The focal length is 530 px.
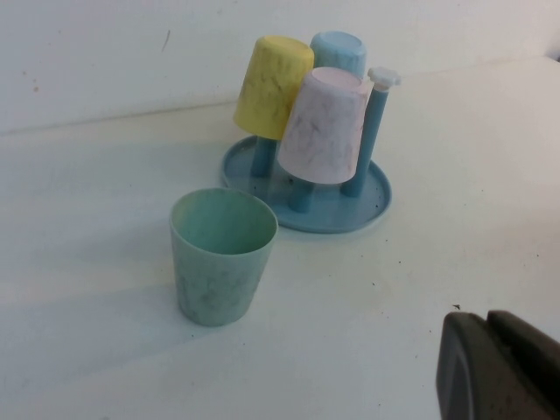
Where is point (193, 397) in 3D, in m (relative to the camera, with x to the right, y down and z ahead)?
(-0.055, 0.121, 0.354)

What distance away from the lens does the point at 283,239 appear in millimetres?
485

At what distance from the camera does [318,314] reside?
421 mm

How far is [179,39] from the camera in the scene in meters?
0.594

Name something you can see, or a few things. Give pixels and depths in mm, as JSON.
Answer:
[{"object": "blue cup stand", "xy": [379, 199], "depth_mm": 552}, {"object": "mint-green cup", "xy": [221, 256], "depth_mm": 332}]

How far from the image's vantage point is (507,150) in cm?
67.0

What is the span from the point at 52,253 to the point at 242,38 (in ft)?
1.115

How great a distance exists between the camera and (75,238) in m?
0.464

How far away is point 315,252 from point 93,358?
205mm

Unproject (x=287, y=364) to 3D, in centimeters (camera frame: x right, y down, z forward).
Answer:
(0.8, 10.6, 38.2)

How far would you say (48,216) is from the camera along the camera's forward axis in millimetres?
480

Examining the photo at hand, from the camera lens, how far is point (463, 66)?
862mm

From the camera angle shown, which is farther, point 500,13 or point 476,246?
point 500,13

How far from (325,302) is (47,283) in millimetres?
222

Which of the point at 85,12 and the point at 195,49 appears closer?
the point at 85,12

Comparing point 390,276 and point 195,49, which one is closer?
point 390,276

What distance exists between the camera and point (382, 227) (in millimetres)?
518

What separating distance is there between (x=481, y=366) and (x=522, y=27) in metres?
0.938
